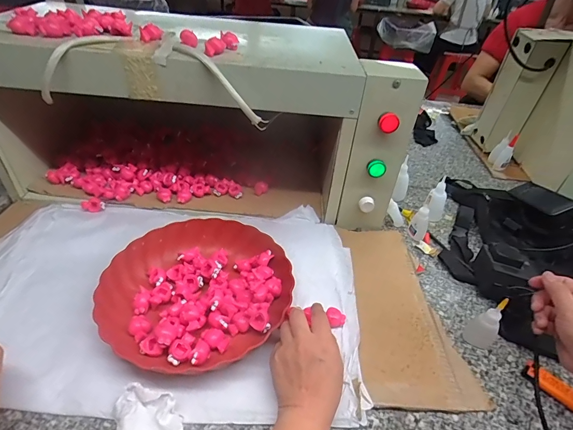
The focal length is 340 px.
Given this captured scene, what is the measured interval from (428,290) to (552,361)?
17.5 cm

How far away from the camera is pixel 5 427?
0.35 meters

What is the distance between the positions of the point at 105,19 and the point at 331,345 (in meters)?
0.59

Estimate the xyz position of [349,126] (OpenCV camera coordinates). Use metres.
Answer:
(0.095, -0.132, 0.508)

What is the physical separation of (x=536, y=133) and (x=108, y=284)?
93.8cm

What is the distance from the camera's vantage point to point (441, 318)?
1.639 feet

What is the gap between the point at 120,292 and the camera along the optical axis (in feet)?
1.51

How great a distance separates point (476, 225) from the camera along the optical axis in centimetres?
67.8

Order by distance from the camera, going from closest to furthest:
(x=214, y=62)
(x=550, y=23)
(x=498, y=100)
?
1. (x=214, y=62)
2. (x=498, y=100)
3. (x=550, y=23)

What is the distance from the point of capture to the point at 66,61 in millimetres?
461

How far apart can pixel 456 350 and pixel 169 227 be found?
448 millimetres

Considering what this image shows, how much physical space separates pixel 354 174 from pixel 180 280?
32.0 centimetres

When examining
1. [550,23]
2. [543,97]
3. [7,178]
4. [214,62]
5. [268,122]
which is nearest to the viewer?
[214,62]

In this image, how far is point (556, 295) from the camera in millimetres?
409

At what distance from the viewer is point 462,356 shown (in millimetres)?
454

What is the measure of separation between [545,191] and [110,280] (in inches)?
31.33

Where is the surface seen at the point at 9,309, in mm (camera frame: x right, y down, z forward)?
(-363, 124, 446)

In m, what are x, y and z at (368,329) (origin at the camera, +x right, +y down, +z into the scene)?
(0.110, 0.154, 0.459)

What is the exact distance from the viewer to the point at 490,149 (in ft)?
3.06

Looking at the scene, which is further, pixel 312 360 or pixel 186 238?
pixel 186 238

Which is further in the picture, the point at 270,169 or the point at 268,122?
the point at 270,169

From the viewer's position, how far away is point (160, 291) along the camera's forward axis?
46.7 centimetres

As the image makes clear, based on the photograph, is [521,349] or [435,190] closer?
[521,349]
